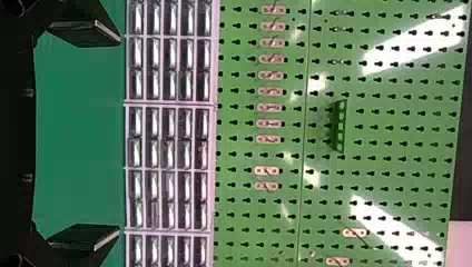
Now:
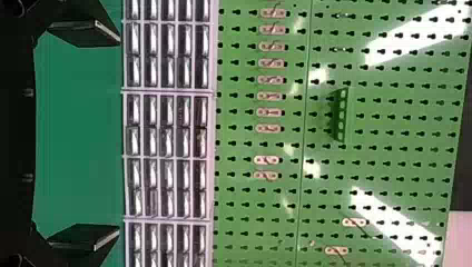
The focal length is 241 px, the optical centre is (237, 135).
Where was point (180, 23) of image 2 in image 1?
[182, 38]
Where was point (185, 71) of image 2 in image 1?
[187, 84]
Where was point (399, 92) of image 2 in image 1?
[396, 104]
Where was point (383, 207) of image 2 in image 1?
[383, 217]
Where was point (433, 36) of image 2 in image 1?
[429, 49]
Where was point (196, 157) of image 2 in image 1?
[197, 169]
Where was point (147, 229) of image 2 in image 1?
[148, 241]
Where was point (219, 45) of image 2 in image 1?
[220, 57]
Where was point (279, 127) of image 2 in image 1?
[279, 138]
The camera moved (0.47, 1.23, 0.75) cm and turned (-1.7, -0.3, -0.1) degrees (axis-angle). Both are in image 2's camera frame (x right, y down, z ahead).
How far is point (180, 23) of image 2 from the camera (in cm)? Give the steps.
Same point in image 1: (182, 38)
Lens distortion: small
Without the rotation = (182, 38) rotated by (1.7, 0.3, 0.1) degrees = (183, 30)
Shift in y = 30 − 23 = 7 px, too small to triangulate
Depth ≈ 58.0 cm
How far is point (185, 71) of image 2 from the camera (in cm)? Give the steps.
Same point in image 1: (187, 84)
Lens distortion: small
Without the rotation = (187, 84) rotated by (1.7, 0.3, 0.1) degrees = (188, 76)
Shift in y = 76 − 71 = 5 px, too small to triangulate
Depth ≈ 58.6 cm
